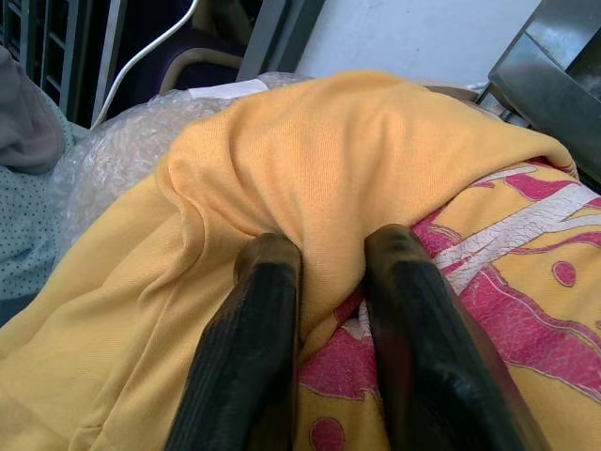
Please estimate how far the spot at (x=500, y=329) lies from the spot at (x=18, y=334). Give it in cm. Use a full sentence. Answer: The vector from the spot at (x=500, y=329) to the spot at (x=18, y=334) has a length of 13.1 cm.
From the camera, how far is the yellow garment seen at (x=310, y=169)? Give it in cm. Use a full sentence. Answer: The distance between the lens and the yellow garment seen at (x=310, y=169) is 9.6 cm.
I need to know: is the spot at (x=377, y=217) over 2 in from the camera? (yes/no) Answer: Yes
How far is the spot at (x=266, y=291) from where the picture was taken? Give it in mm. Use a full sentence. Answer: Along the camera's viewing axis, the spot at (x=266, y=291) is 69 mm out.
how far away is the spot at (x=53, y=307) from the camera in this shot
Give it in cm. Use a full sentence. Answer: The spot at (x=53, y=307) has a depth from the camera of 11.7 cm.
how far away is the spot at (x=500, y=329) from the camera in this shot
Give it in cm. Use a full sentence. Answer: From the viewpoint of this photo, the spot at (x=500, y=329) is 8.3 cm away.
